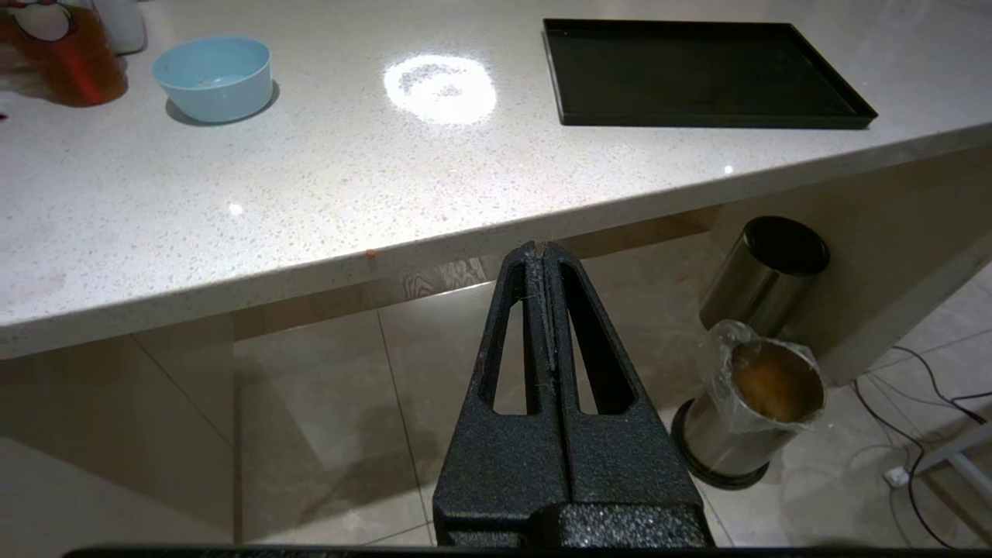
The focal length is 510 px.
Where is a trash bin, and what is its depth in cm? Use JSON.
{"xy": [776, 260], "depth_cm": 130.6}
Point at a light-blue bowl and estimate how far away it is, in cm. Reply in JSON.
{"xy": [211, 72], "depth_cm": 58.5}
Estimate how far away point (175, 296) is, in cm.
39.2
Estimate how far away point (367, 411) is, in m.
1.266
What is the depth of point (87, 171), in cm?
48.1
